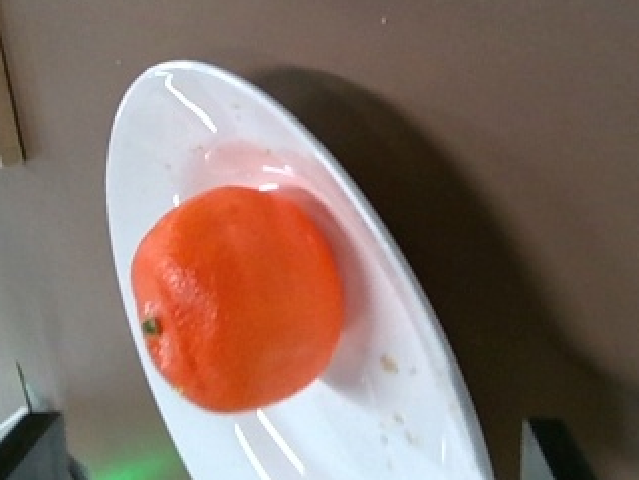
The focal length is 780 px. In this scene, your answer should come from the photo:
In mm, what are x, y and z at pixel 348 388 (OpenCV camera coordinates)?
(11, 52, 282)

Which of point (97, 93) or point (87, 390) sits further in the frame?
point (87, 390)

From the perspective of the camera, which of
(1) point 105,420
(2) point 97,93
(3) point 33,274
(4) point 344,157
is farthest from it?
(3) point 33,274

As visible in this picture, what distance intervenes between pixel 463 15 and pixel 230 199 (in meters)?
0.092

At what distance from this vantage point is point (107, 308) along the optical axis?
1.676ft

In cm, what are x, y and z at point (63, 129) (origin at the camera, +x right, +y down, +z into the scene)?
(-15.3, -6.7, 46.7)

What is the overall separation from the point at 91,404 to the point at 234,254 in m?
0.443

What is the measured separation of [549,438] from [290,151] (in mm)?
115

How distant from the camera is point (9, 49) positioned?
0.503 m

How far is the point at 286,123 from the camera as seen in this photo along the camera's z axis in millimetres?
209

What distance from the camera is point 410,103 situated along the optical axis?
0.703 ft

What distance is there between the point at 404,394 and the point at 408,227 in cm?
5.7

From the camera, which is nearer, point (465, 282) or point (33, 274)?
point (465, 282)

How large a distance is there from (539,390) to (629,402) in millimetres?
28

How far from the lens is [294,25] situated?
24.4 cm

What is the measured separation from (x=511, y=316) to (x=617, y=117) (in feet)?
0.226

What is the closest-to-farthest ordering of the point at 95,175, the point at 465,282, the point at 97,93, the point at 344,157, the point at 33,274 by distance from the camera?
the point at 465,282
the point at 344,157
the point at 97,93
the point at 95,175
the point at 33,274

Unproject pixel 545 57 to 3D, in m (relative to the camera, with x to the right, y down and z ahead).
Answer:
(0.052, -0.042, 0.172)

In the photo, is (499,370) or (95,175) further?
(95,175)

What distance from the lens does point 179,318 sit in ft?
0.756

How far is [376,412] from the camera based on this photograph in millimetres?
274

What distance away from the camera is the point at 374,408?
27.4 centimetres

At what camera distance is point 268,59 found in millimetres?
264
